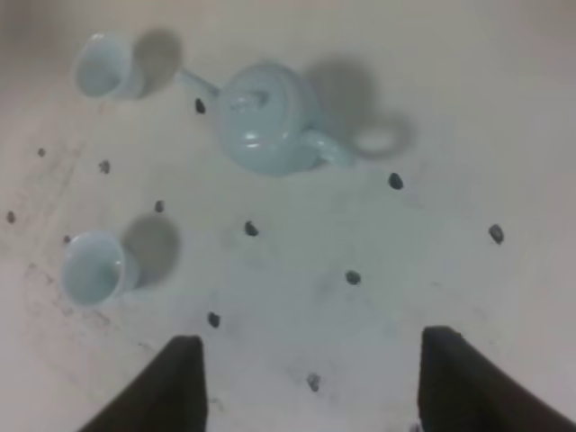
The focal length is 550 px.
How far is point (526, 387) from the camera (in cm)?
32.3
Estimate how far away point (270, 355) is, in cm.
38.2
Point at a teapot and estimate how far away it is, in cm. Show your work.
Location: (268, 121)
Edge pixels: (221, 146), (310, 88)
Size in the image = sqrt((310 - 221)^2 + (146 - 88)^2) = 106 px
Real size ≈ 6.6 cm
Depth = focal length * real size / size in the image = 550 * 6.6 / 106 = 34.2 cm
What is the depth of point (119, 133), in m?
0.465
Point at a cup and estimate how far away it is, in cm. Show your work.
Location: (101, 270)
Edge pixels: (62, 281), (128, 252)
Size in the image = sqrt((128 - 62)^2 + (281 - 252)^2) = 72 px
Real size ≈ 5.3 cm
Depth = focal length * real size / size in the image = 550 * 5.3 / 72 = 40.5 cm
